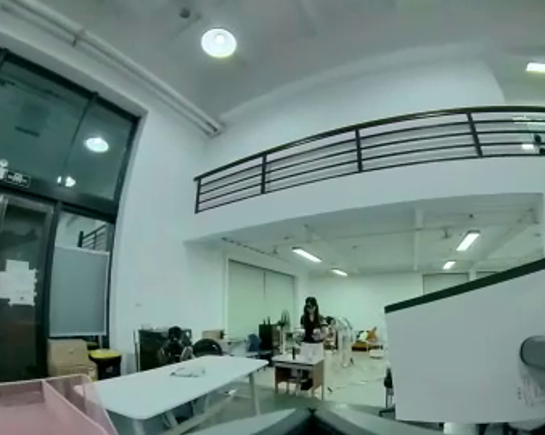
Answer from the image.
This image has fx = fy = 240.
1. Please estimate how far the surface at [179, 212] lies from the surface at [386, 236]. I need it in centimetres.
about 375 centimetres
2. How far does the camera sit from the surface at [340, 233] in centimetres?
about 415 centimetres
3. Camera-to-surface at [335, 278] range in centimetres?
about 655 centimetres
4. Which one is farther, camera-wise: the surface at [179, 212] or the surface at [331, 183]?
the surface at [179, 212]
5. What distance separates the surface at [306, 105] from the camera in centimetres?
about 411 centimetres
